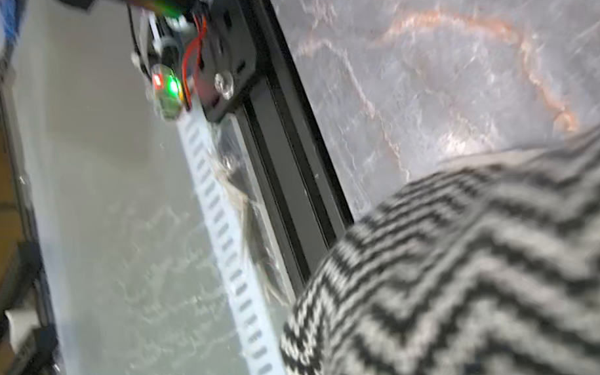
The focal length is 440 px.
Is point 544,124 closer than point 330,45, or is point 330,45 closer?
point 544,124

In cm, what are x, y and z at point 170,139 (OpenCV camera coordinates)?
(-10.0, -3.4, 40.3)

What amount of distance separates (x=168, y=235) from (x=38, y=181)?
13.95 inches

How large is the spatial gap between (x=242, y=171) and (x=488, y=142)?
181 mm

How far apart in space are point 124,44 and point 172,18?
0.453 feet

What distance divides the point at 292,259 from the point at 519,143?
0.155 metres

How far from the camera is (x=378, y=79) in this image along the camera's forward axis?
237 mm

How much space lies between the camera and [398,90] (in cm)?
22.6

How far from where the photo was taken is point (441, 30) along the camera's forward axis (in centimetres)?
20.7

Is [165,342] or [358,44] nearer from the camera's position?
[358,44]

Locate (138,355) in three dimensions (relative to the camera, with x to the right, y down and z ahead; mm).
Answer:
(-145, 149, 449)

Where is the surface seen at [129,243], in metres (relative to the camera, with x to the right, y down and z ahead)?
(-0.153, 0.052, 0.465)

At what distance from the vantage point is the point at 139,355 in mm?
446

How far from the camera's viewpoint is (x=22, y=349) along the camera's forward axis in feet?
2.128

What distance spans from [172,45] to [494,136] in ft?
0.861

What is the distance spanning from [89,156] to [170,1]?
0.262 m

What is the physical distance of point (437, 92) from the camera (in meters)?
0.207

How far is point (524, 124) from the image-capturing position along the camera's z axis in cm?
17.3

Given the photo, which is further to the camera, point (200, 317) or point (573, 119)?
point (200, 317)

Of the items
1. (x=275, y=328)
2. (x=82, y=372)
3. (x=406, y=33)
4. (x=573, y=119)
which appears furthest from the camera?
(x=82, y=372)

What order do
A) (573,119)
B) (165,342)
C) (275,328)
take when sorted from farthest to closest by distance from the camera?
(165,342) → (275,328) → (573,119)

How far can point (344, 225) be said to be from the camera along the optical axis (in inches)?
9.95

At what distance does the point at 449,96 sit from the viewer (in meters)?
0.202
